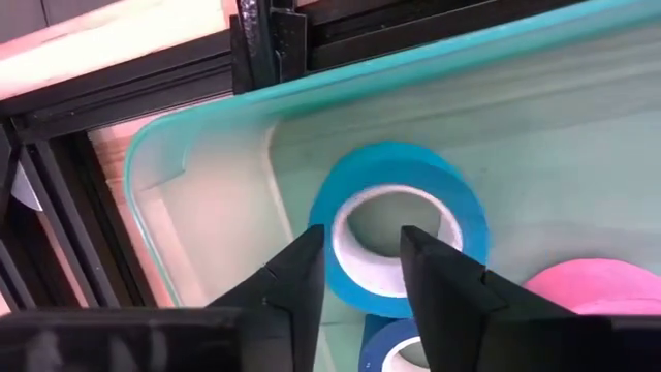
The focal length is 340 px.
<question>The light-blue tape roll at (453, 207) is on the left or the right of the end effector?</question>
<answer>Relative to my fingers, the light-blue tape roll at (453, 207) is on my right.</answer>
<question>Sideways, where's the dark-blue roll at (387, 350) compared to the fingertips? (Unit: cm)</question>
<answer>The arm's lateral step to align the jaws with the dark-blue roll at (387, 350) is 1.1 cm right.</answer>
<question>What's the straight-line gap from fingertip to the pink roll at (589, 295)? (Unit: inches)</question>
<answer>Straight-line range from the fingertips to the pink roll at (589, 295): 3.1 in.</answer>
